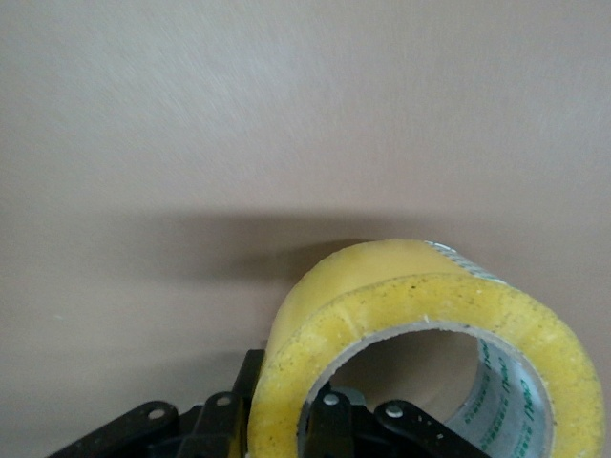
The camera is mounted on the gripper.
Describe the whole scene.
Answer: A yellowish roll of tape is at the lower right, with black gripper fingers reaching in from the bottom edge, one of them inside the roll's opening. Behind it is a plain beige-grey surface with a soft shadow falling across it. The rest of the view is empty.
What's the range from the camera to the tape at [420, 305]?
Answer: 10.0 cm
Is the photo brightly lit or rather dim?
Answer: The photo is rather dim, with soft shadows on the plain surface.
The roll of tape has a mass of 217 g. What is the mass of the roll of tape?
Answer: The roll of tape has a mass of 217 g.
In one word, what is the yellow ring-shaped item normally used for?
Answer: Sealing
